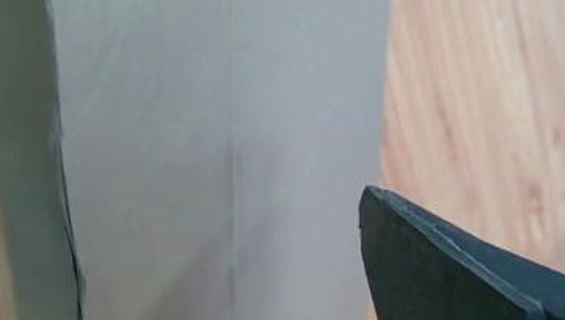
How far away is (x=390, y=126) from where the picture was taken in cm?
46.7

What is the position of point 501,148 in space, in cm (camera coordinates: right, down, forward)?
(17.6, -1.1, 58.8)

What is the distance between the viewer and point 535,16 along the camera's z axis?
24.80 inches

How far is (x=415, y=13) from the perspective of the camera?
489 millimetres

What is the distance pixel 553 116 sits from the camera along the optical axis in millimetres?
662

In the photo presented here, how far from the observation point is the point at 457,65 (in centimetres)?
53.2

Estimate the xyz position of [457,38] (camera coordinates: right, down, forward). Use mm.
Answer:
(129, -93, 531)

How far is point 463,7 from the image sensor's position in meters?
0.538

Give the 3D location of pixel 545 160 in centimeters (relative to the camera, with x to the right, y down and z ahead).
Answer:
(23.1, -0.1, 64.9)

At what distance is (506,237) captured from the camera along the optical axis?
0.596 metres

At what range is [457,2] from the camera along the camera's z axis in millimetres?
530

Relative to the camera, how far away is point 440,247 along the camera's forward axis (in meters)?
0.112
